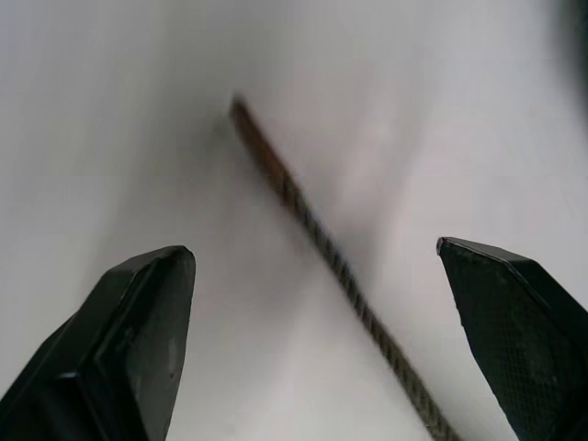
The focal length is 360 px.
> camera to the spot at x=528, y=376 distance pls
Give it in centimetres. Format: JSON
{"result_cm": 6.4}
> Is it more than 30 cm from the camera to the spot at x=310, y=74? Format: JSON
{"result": false}
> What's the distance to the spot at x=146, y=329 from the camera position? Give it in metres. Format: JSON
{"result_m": 0.063}
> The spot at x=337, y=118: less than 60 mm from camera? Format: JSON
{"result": false}
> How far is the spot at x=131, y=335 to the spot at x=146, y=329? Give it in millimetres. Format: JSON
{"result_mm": 5}
